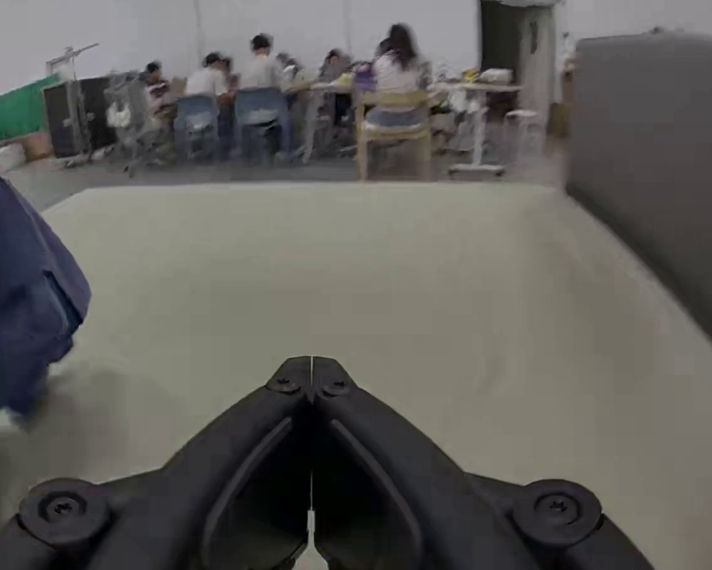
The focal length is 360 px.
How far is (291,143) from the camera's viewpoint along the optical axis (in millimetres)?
3059

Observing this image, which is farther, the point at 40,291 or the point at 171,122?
the point at 171,122

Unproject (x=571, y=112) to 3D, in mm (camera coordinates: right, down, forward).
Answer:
(727, -515, 953)

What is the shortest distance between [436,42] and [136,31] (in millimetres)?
5324

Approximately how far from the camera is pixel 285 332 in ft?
1.839

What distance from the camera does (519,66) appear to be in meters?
5.274

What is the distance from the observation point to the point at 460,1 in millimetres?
4196

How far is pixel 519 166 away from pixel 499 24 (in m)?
3.606

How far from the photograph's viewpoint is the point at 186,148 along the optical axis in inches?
136.11

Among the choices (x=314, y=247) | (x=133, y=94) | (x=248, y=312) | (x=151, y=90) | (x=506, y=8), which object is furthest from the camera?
(x=506, y=8)

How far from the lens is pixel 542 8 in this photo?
428.5 centimetres

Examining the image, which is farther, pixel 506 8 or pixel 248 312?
pixel 506 8

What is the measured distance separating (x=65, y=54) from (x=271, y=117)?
6.273m

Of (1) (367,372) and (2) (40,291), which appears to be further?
(1) (367,372)

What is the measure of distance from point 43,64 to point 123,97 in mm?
5463

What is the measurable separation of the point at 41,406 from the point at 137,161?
420.8 cm

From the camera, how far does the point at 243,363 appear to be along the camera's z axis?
50.1cm

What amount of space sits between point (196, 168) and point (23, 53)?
6.845 metres

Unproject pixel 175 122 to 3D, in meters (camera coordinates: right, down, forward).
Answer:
(-1.897, -1.658, 3.161)

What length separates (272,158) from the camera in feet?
11.351

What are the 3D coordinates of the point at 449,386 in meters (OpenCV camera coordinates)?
(0.126, 0.138, 0.469)

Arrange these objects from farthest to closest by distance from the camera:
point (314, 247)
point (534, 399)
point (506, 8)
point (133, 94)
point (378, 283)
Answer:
point (506, 8), point (133, 94), point (314, 247), point (378, 283), point (534, 399)

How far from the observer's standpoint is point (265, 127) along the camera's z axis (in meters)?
2.814
